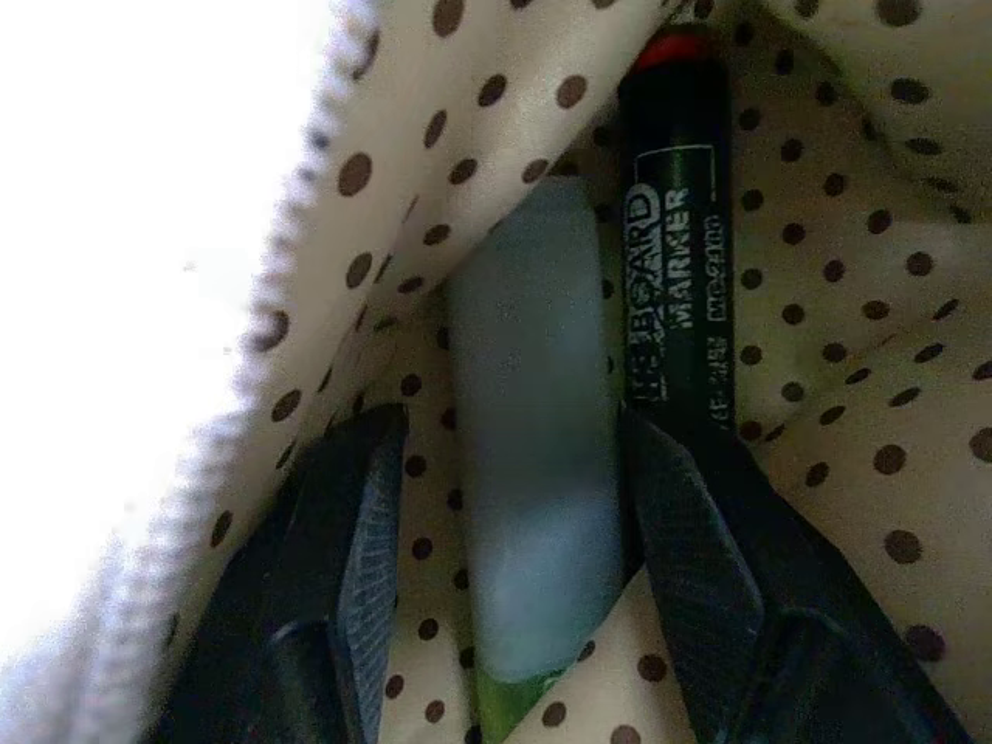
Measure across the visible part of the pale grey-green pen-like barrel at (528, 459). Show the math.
Actual size: about 2.5 cm
Opposite edges: (463, 464), (614, 453)
Size in the image = sqrt((614 - 463)^2 + (464 - 453)^2) = 151 px
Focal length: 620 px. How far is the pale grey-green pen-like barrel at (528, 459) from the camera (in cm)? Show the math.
Depth = focal length * actual size / size in the image = 620 * 2.5 / 151 = 10.3 cm
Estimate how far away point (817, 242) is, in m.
0.107
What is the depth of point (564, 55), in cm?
7.2
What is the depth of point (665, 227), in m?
0.106
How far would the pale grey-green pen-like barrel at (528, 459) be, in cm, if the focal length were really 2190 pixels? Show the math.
Depth = focal length * actual size / size in the image = 2190 * 2.5 / 151 = 36.3 cm
